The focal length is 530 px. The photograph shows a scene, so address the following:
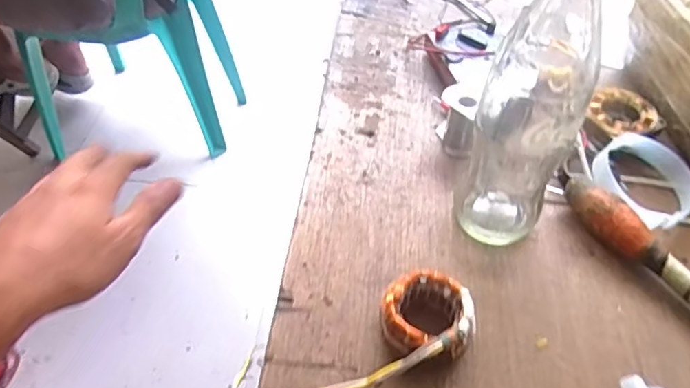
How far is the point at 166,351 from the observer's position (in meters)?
1.132

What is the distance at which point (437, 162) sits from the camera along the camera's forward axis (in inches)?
22.63

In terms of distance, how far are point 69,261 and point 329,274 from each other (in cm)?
22.6

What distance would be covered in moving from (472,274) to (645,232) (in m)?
0.158

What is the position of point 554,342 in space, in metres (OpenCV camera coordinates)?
(0.174, 0.124, 0.438)

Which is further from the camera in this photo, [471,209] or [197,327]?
[197,327]

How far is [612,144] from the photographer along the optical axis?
546 millimetres

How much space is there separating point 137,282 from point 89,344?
159mm

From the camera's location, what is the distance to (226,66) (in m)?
1.569

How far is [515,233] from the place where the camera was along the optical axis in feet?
1.627

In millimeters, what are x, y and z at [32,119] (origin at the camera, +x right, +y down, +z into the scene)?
(-834, -198, 1461)

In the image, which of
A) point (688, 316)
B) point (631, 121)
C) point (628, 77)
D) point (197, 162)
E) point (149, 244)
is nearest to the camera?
point (688, 316)

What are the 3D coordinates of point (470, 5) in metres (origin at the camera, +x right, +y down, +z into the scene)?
(0.186, -0.278, 0.790)

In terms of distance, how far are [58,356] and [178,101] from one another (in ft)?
3.341

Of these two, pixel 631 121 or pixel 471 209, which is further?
pixel 631 121

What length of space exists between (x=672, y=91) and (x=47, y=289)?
0.620m

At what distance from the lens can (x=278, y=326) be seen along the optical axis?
1.470 ft

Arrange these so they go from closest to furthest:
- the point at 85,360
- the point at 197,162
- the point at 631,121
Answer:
the point at 631,121
the point at 85,360
the point at 197,162

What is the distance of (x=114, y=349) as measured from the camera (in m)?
1.138

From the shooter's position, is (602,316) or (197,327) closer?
(602,316)

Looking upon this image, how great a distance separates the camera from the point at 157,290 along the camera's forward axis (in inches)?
48.12

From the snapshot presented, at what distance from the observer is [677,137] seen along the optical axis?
583 mm

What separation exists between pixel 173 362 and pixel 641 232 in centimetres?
94.8
